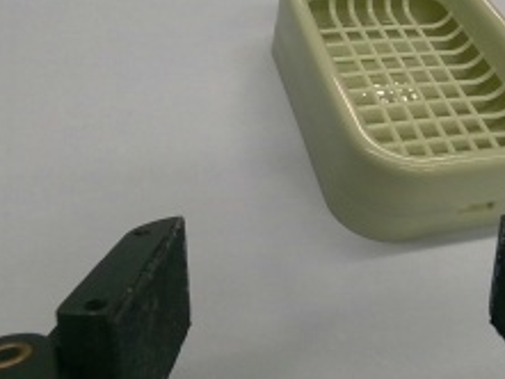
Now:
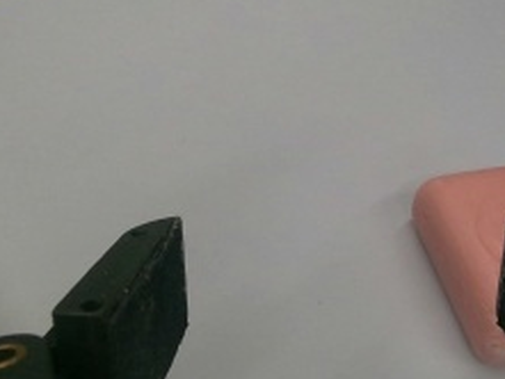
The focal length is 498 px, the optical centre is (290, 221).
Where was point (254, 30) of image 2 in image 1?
out of view
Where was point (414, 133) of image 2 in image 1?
out of view
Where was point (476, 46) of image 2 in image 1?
out of view
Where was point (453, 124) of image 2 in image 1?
out of view
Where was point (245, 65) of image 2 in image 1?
out of view
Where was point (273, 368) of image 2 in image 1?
out of view
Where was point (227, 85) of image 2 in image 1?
out of view
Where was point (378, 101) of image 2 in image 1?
out of view
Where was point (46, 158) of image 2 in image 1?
out of view
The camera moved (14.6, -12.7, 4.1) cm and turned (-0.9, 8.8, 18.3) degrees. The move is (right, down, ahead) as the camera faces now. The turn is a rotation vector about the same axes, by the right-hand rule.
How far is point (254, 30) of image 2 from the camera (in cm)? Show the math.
Same point in image 1: out of view, so can't triangulate
Estimated depth ≈ 31.2 cm
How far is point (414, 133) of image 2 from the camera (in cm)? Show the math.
Same point in image 1: out of view, so can't triangulate
Estimated depth ≈ 25.9 cm
